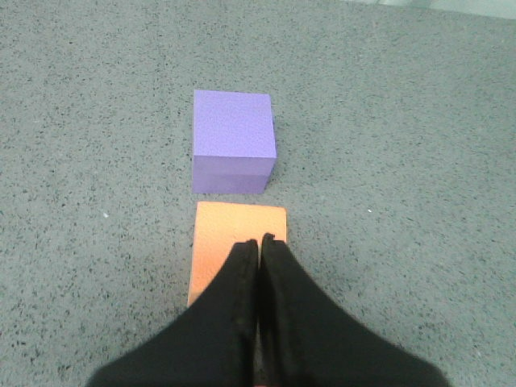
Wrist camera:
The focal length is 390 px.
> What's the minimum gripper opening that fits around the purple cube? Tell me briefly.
Somewhere near 6.0 cm.
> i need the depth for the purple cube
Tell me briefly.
About 29.8 cm.
